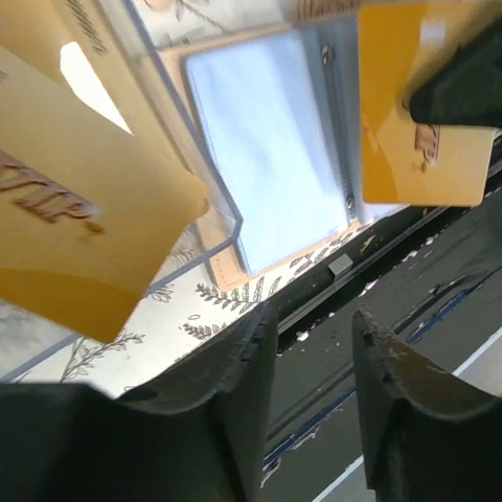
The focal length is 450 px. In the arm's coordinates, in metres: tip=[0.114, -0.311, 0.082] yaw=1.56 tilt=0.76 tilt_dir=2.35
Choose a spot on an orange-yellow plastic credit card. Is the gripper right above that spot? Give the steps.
Orange-yellow plastic credit card: at (28, 201)
Where the gripper would land: (223, 247)
Error right in the picture: about -0.071 m
Error up in the picture: about 0.043 m
Picture right, in the arm's axes = (cos(yaw), sin(yaw)) = (cos(1.56), sin(1.56)) = (0.011, 1.000)
Picture up, in the arm's axes = (-sin(yaw), cos(yaw)) = (-1.000, 0.011)
Move = error right * picture right + error up * picture up = -0.071 * (0.011, 1.000) + 0.043 * (-1.000, 0.011) = (-0.044, -0.071) m
New position = tip + move = (0.114, -0.311) + (-0.044, -0.071) = (0.070, -0.382) m
Length of the move = sqrt((-0.044)^2 + (-0.071)^2) = 0.084 m
Lined up (within 0.02 m)? 0.084 >= 0.02, so no
